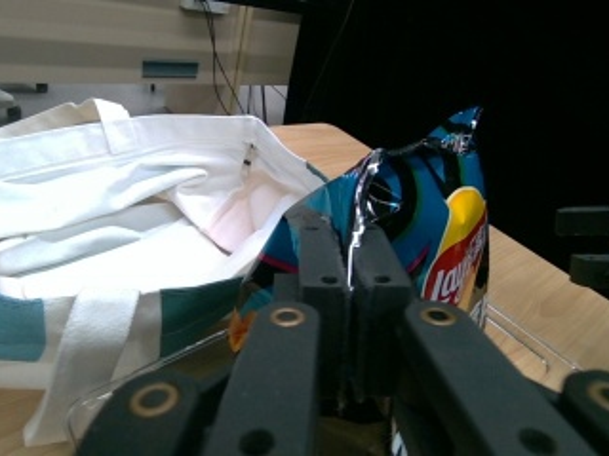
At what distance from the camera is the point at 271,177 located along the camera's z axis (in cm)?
38.0

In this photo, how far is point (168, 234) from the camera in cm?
37.0

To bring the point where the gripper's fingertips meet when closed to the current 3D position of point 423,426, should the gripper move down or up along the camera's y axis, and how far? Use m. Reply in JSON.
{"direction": "down", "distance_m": 0.026}

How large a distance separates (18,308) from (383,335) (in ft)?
0.501

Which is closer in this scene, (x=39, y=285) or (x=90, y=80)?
(x=39, y=285)

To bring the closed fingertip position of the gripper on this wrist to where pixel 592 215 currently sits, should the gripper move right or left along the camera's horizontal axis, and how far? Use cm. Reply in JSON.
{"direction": "right", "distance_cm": 24.5}

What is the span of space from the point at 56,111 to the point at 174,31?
1.116 metres

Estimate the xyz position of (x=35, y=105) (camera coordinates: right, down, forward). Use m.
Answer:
(-1.147, -0.523, 1.717)

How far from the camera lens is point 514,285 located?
0.460 meters

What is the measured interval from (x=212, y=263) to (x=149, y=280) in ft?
0.183

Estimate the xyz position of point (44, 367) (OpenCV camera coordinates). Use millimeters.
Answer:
(-119, 64, 185)

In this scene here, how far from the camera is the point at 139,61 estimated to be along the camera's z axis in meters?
1.397

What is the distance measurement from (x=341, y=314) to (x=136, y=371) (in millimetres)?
144

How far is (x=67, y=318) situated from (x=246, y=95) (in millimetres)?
1712

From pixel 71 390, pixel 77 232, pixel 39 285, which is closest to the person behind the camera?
pixel 71 390

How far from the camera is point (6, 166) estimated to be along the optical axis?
314 millimetres

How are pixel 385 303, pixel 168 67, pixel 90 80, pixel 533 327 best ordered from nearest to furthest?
pixel 385 303
pixel 533 327
pixel 90 80
pixel 168 67

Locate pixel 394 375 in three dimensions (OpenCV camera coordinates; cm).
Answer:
(1.8, 3.0, 8.3)

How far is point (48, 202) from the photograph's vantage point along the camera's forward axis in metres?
0.325

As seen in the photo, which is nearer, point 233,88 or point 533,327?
point 533,327

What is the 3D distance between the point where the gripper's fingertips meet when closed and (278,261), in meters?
0.029

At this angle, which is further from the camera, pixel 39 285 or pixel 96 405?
pixel 39 285

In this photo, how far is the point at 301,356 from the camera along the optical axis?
2.44 inches

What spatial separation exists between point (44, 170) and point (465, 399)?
371 mm

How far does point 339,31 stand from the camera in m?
1.381

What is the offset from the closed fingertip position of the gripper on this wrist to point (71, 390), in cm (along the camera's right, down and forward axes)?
(-10.1, 5.8, 5.0)

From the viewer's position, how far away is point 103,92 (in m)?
1.999
